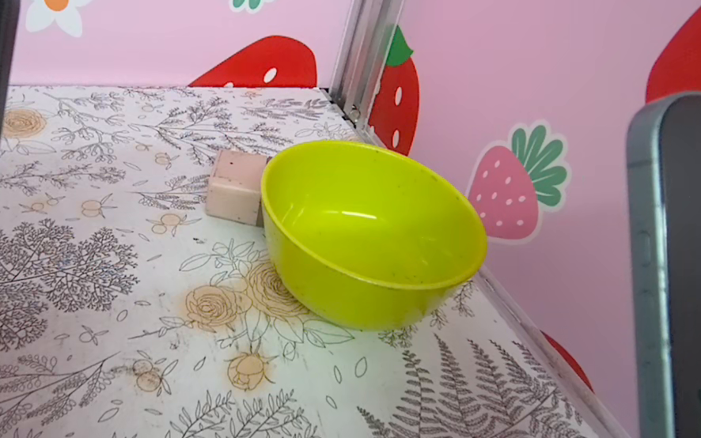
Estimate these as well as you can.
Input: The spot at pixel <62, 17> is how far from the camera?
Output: 39.1 cm
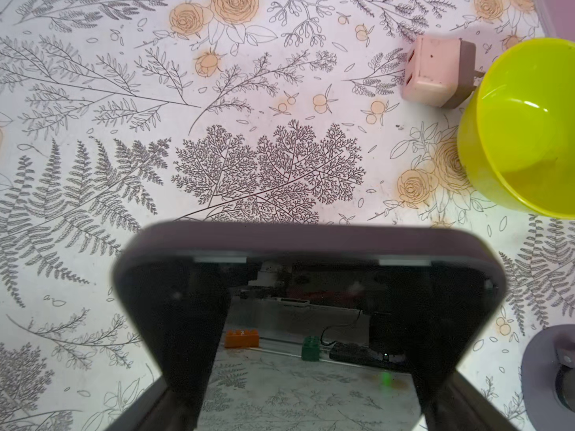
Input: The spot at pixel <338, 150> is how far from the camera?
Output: 20.9 cm
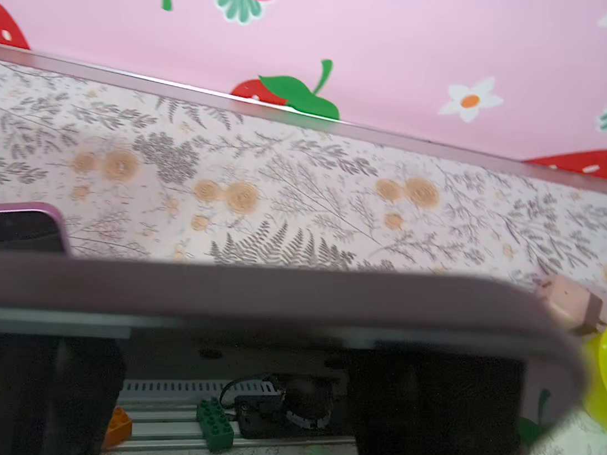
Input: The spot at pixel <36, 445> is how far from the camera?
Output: 5.4 cm
